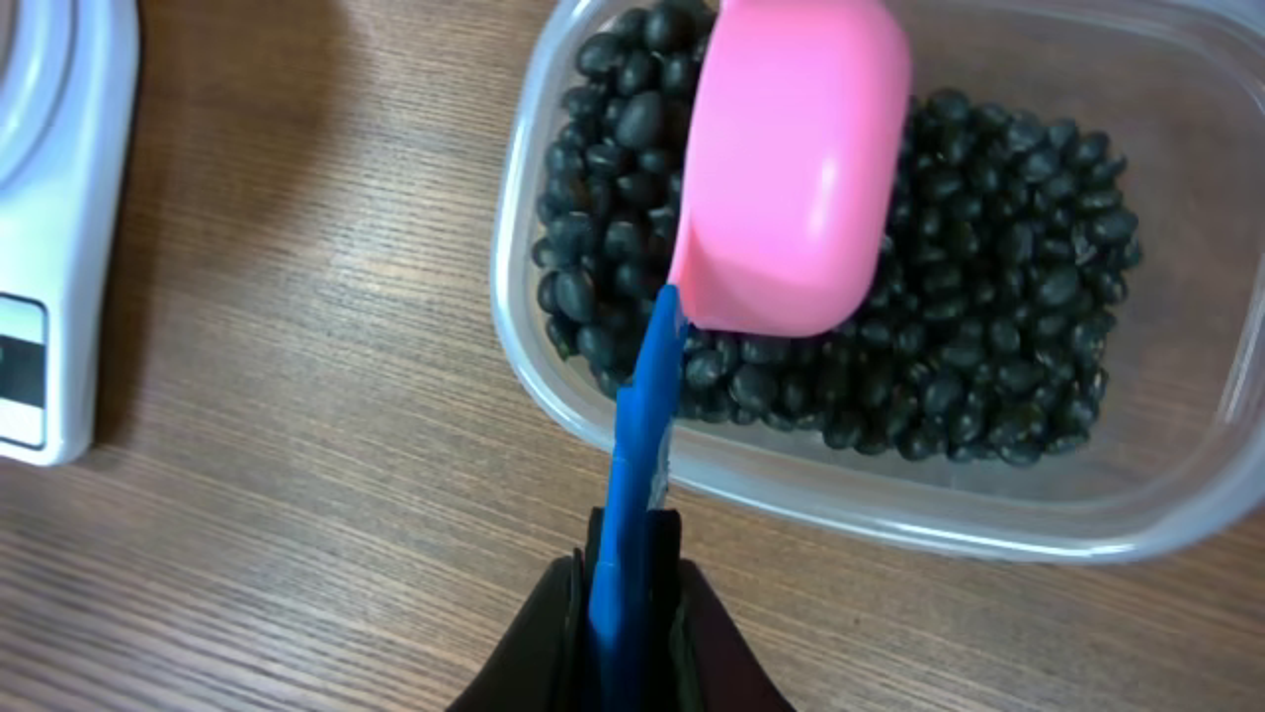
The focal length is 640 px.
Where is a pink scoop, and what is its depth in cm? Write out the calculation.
Position in the image: (801, 101)
Opposite edges: (689, 148), (892, 179)
Size in pixels = √((892 − 689)² + (179 − 148)²) = 205 px
Real size ≈ 3.9 cm
Distance from the camera = focal length × real size / size in pixels = 640 × 3.9 / 205 = 12.2 cm
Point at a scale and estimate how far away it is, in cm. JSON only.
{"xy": [68, 38], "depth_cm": 20.9}
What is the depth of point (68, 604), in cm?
25.1
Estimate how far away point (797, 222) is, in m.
0.12
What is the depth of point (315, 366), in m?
0.23
